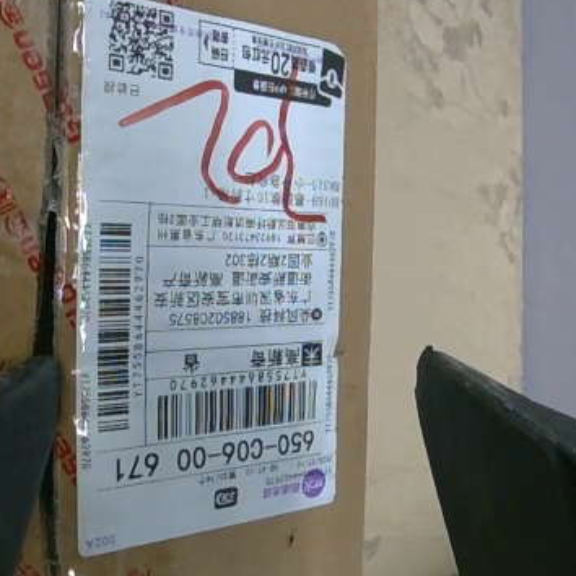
Question: What is the longest measurement of the white shipping label (millimetres)? A rough figure will do.
Answer: approximately 126 millimeters

Question: What's the camera depth reading for the white shipping label (millimetres)? A rough figure will do.
Answer: approximately 155 millimeters

